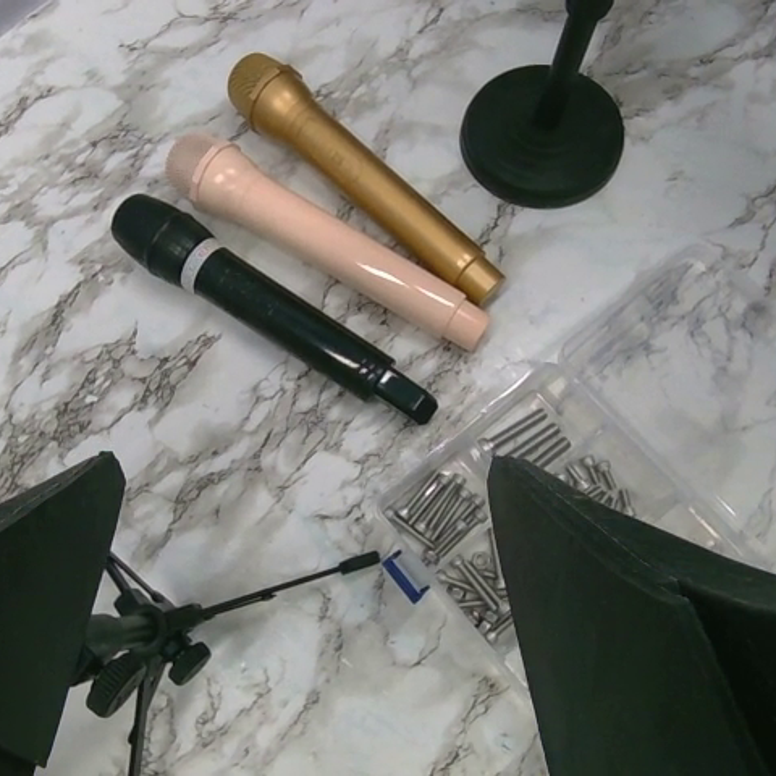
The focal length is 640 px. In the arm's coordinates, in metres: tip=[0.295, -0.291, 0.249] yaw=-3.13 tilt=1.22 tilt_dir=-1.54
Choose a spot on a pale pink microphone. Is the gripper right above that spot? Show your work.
Pale pink microphone: at (210, 170)
Spot straight below the gripper: (345, 561)
Error right in the picture: about -0.082 m
Error up in the picture: about 0.239 m
Picture right, in the arm's axes = (cos(yaw), sin(yaw)) = (cos(-3.13), sin(-3.13)) = (-1.000, -0.012)
Picture up, in the arm's axes = (-sin(yaw), cos(yaw)) = (0.012, -1.000)
Move = error right * picture right + error up * picture up = -0.082 * (-1.000, -0.012) + 0.239 * (0.012, -1.000) = (0.085, -0.238) m
Goal = tip + move = (0.295, -0.291) + (0.085, -0.238) = (0.380, -0.529) m
Distance to move = sqrt(0.085^2 + (-0.238)^2) = 0.253 m
Lined up (within 0.02 m)? 0.253 >= 0.02, so no
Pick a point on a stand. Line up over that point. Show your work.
Stand: at (542, 130)
Spot straight below the gripper: (345, 561)
Error right in the picture: about 0.135 m
Error up in the picture: about 0.275 m
Picture right, in the arm's axes = (cos(yaw), sin(yaw)) = (cos(-3.13), sin(-3.13)) = (-1.000, -0.012)
Picture up, in the arm's axes = (-sin(yaw), cos(yaw)) = (0.012, -1.000)
Move = error right * picture right + error up * picture up = 0.135 * (-1.000, -0.012) + 0.275 * (0.012, -1.000) = (-0.132, -0.277) m
Goal = tip + move = (0.295, -0.291) + (-0.132, -0.277) = (0.163, -0.568) m
Distance to move = sqrt((-0.132)^2 + (-0.277)^2) = 0.307 m
Lined up before the move (within 0.02 m)? 0.307 >= 0.02, so no
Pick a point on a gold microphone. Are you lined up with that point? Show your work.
Gold microphone: at (269, 92)
Spot straight below the gripper: (345, 561)
Error right in the picture: about -0.046 m
Error up in the picture: about 0.298 m
Picture right, in the arm's axes = (cos(yaw), sin(yaw)) = (cos(-3.13), sin(-3.13)) = (-1.000, -0.012)
Picture up, in the arm's axes = (-sin(yaw), cos(yaw)) = (0.012, -1.000)
Move = error right * picture right + error up * picture up = -0.046 * (-1.000, -0.012) + 0.298 * (0.012, -1.000) = (0.050, -0.297) m
Goal = tip + move = (0.295, -0.291) + (0.050, -0.297) = (0.345, -0.588) m
Distance to move = sqrt(0.050^2 + (-0.297)^2) = 0.301 m
Lined up (within 0.02 m)? 0.301 >= 0.02, so no
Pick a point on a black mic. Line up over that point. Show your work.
Black mic: at (157, 233)
Spot straight below the gripper: (345, 561)
Error right in the picture: about -0.114 m
Error up in the picture: about 0.195 m
Picture right, in the arm's axes = (cos(yaw), sin(yaw)) = (cos(-3.13), sin(-3.13)) = (-1.000, -0.012)
Picture up, in the arm's axes = (-sin(yaw), cos(yaw)) = (0.012, -1.000)
Move = error right * picture right + error up * picture up = -0.114 * (-1.000, -0.012) + 0.195 * (0.012, -1.000) = (0.116, -0.194) m
Goal = tip + move = (0.295, -0.291) + (0.116, -0.194) = (0.411, -0.485) m
Distance to move = sqrt(0.116^2 + (-0.194)^2) = 0.226 m
Lined up before the move (within 0.02 m)? 0.226 >= 0.02, so no
